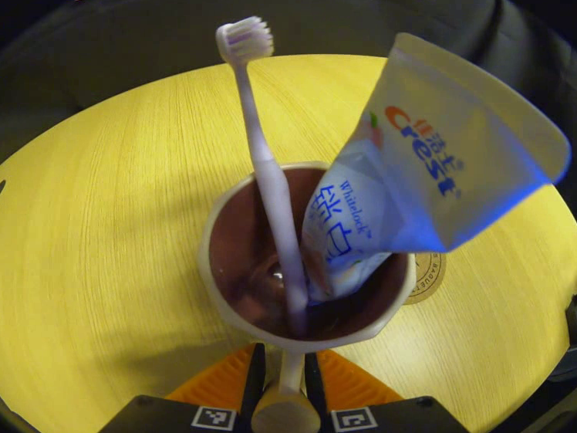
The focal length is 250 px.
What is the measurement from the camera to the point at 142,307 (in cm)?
15.5

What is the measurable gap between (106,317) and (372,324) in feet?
0.662

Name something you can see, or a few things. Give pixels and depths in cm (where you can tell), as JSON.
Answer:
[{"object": "pale lilac plastic toothbrush", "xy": [265, 163], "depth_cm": 9.1}, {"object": "white-and-blue toothpaste tube", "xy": [412, 170]}, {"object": "printed emblem", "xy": [430, 275], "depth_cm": 17.7}, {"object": "yellow wood-grain desktop", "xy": [102, 225], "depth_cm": 18.8}]

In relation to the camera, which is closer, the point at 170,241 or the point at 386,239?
the point at 386,239

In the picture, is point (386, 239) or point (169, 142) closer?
point (386, 239)

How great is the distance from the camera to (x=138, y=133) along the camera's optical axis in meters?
0.255

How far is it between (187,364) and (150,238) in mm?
119

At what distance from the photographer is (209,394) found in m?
0.071

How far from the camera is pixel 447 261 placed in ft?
0.604

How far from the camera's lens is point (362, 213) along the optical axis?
66 mm

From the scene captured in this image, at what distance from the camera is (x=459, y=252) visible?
0.618ft

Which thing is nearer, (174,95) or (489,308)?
(489,308)

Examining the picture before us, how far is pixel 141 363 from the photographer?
13.0 centimetres

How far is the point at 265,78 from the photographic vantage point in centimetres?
32.9

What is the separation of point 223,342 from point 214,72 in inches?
17.14

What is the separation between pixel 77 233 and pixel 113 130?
7.06 inches

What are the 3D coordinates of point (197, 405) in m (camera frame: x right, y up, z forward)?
(-0.033, -0.074, 0.058)

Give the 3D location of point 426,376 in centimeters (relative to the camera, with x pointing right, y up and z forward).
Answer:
(11.1, -13.8, 13.2)
